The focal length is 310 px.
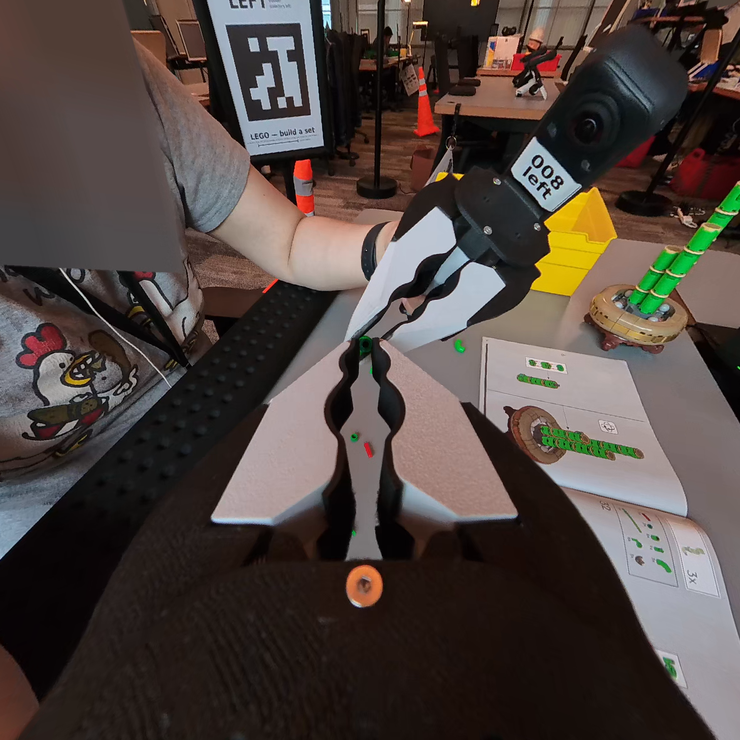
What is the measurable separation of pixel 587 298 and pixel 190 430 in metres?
0.58

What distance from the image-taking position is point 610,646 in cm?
4.7

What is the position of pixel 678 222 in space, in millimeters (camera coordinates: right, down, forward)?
(2428, -1162, 2446)

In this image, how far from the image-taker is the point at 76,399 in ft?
0.89

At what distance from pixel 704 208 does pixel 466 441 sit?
4017 mm

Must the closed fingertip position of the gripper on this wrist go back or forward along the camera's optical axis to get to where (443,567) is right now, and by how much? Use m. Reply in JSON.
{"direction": "back", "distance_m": 0.101}

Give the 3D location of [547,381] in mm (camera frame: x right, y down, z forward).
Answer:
(213, 14, 372)

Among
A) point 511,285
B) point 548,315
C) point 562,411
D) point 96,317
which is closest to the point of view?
point 511,285

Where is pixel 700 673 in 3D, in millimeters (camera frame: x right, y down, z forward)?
(213, 196, 200)

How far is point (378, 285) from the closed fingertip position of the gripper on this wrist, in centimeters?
3.3

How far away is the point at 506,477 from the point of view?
72 mm

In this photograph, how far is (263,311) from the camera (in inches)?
17.09

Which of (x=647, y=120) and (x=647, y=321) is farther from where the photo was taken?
(x=647, y=321)

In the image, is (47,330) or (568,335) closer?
(47,330)

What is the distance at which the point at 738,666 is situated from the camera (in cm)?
20.2

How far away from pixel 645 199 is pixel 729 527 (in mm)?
3320

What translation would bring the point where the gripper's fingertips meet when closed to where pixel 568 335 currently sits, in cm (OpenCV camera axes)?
(27.8, -3.5, 27.8)

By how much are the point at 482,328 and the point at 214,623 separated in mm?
445

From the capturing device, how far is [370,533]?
257 mm

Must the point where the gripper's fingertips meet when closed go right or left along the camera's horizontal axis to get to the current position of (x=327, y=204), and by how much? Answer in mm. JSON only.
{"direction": "left", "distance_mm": 365}

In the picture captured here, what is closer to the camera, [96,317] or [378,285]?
[378,285]

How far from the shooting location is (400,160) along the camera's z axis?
3654 millimetres

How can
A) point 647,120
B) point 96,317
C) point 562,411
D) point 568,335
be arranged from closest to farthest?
1. point 647,120
2. point 96,317
3. point 562,411
4. point 568,335

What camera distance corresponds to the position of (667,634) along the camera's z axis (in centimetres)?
21.3

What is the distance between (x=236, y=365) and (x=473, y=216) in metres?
0.29

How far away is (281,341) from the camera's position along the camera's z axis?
15.40 inches

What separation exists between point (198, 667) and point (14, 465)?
361 mm
